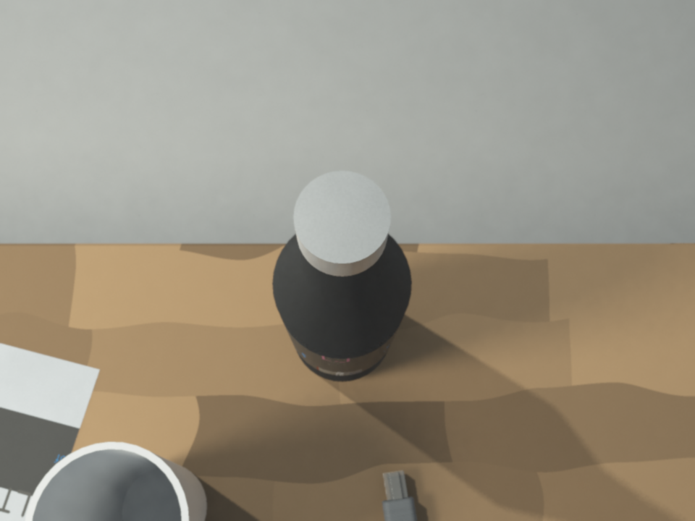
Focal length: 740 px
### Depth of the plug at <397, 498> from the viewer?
41.6 cm

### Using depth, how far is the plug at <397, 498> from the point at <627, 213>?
90.0 cm

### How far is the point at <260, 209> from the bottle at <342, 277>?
95.0 cm

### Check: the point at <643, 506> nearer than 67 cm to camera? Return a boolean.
True

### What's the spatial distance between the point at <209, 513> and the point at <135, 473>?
4.8 cm

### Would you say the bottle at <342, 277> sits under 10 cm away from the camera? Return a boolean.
False

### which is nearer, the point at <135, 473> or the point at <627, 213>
The point at <135, 473>

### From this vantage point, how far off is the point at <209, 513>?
42.5 cm

